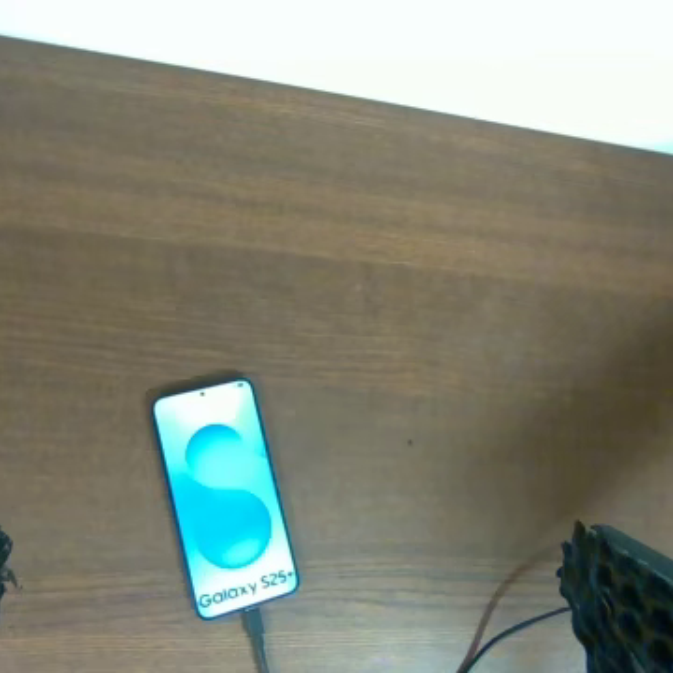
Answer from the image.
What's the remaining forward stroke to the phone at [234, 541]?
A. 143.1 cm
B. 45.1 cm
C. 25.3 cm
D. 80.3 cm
C
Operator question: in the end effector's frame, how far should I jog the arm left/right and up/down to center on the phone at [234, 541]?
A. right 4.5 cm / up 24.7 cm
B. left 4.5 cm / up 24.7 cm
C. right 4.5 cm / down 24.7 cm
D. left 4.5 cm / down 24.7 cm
D
